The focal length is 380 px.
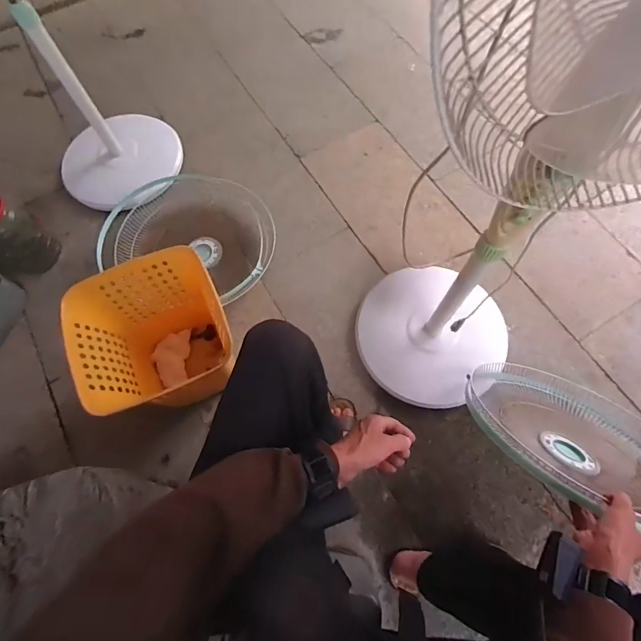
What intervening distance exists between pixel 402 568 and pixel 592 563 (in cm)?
41.6

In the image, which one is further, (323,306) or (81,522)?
(323,306)

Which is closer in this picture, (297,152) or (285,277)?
(285,277)

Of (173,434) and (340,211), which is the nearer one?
(173,434)

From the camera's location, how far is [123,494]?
0.631m

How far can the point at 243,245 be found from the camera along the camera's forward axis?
1092 mm

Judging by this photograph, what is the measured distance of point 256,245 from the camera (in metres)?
1.074

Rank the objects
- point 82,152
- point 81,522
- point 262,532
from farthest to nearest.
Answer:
point 82,152 > point 81,522 > point 262,532

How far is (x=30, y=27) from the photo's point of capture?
0.867 m

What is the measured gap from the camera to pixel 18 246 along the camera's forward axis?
3.340 ft

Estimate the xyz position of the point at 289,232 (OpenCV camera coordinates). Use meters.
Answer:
(-0.089, -0.254, 1.100)

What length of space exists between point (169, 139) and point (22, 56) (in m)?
1.094

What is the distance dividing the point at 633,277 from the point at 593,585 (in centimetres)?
95.9

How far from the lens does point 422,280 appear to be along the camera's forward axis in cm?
95.3

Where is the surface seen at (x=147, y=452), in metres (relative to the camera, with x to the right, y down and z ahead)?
(-0.397, 0.304, 0.873)

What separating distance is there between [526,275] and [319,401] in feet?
2.546

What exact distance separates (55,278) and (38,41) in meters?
0.596

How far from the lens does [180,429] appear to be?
923 mm

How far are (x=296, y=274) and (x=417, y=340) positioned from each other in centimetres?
38.6

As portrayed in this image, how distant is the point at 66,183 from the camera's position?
46.98 inches

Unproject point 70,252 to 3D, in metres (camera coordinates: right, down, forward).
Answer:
(-0.767, -0.208, 1.162)

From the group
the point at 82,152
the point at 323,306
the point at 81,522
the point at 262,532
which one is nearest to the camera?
the point at 262,532

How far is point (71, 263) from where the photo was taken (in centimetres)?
115.1
